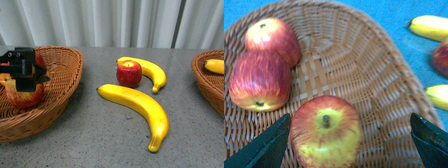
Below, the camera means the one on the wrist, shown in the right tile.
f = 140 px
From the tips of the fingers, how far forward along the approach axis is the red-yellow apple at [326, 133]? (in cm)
Approx. 0.7 centimeters
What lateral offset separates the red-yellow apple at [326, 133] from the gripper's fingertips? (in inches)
Left: 0.7 inches
